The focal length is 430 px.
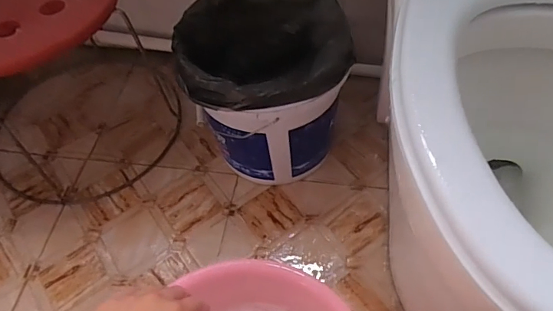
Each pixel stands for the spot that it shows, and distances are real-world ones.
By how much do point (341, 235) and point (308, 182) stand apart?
0.119 m

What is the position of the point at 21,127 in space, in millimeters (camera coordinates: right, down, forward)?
(-492, -54, 881)

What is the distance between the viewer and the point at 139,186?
2.684 feet

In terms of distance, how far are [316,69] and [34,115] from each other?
0.629 m

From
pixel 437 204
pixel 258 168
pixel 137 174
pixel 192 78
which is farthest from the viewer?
pixel 137 174

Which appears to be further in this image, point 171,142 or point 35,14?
point 171,142

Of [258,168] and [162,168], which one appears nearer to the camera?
[258,168]

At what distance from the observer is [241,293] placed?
25.46 inches

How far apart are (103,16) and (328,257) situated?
51.4 centimetres

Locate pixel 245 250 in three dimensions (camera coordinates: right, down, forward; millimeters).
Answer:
(-52, 162, 739)

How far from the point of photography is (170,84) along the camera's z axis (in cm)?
88.1

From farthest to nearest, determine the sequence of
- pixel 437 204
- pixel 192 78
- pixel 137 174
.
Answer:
1. pixel 137 174
2. pixel 192 78
3. pixel 437 204

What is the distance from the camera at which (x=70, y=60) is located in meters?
0.965

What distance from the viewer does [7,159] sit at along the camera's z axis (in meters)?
0.895

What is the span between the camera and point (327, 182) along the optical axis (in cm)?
79.4

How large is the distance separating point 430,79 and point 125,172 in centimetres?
63.0

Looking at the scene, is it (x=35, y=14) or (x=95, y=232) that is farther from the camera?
(x=95, y=232)

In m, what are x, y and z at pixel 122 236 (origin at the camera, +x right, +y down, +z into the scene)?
(-0.264, 0.140, 0.768)

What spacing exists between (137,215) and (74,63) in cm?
39.5

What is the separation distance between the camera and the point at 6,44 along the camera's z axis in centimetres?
62.3

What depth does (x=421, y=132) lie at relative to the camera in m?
0.356

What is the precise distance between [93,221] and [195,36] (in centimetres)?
37.1

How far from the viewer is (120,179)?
830 millimetres
